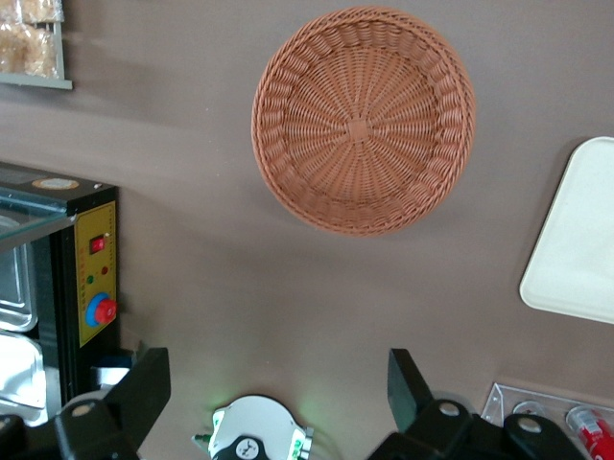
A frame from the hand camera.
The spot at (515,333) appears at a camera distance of 61.0 centimetres.
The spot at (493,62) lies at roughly 49.3 centimetres from the camera.
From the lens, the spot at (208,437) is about 76.5 centimetres away.
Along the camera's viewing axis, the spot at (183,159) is 59.5 centimetres out.
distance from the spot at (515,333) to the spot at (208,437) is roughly 62.6 centimetres
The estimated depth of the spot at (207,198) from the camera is 61.1 centimetres.
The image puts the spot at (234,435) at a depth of 64.5 centimetres.
